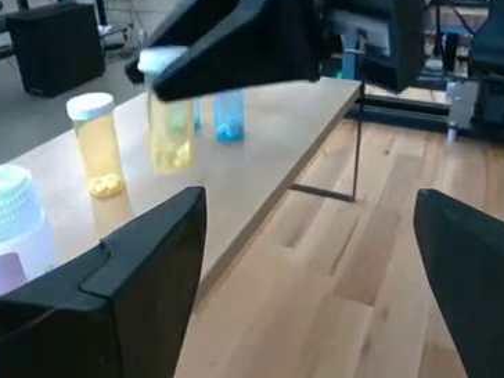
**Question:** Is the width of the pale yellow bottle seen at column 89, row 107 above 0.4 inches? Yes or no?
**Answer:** Yes

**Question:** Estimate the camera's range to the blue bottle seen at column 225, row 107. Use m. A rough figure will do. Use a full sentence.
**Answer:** From the lens, the blue bottle seen at column 225, row 107 is about 0.35 meters away.

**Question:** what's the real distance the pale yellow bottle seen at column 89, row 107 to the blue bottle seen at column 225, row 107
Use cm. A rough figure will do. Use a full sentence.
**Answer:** distance from the pale yellow bottle seen at column 89, row 107 to the blue bottle seen at column 225, row 107 is roughly 11 centimeters

